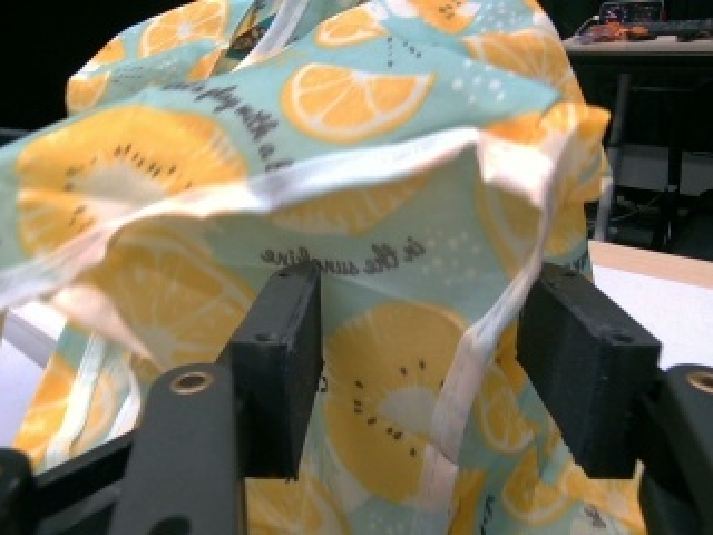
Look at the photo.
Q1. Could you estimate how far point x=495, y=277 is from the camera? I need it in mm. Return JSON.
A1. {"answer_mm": 95}

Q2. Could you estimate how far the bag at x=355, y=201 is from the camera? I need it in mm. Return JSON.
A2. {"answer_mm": 95}

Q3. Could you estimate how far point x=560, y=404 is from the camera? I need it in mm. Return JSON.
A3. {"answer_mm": 83}

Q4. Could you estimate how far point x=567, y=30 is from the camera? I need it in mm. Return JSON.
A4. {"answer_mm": 1647}

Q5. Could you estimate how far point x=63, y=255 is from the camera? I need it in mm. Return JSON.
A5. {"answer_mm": 117}

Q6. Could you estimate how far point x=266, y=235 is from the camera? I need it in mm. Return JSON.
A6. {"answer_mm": 103}

